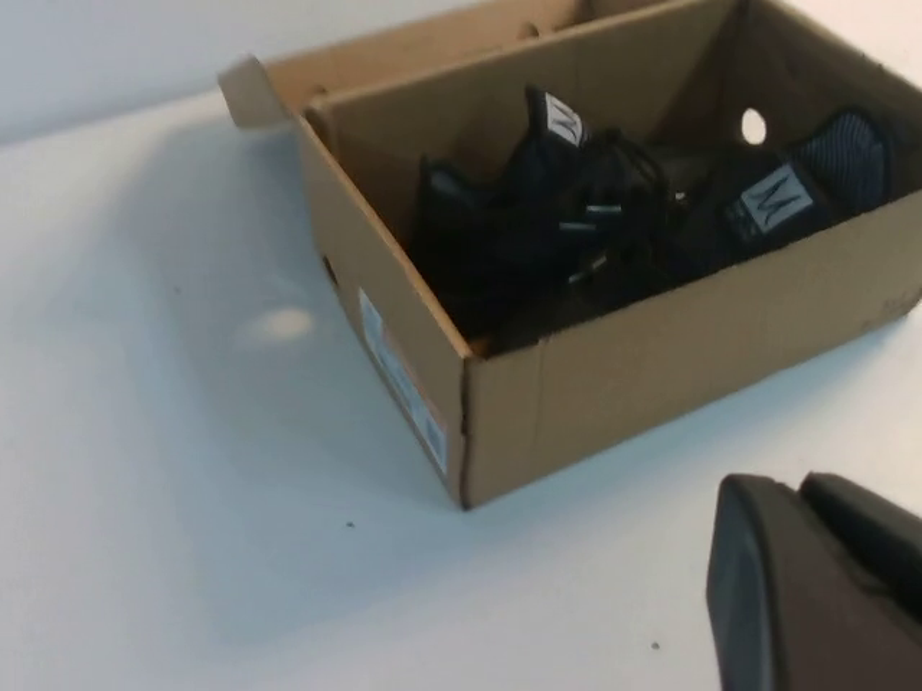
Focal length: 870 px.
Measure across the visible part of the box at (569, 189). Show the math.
Physical span ≈ 34.4 cm
Opposite edges: (338, 293), (867, 58)
Span in the image = √((867 - 338)² + (293 - 58)²) = 579 px
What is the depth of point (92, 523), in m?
0.458
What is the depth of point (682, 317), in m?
0.409
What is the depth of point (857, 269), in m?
0.469
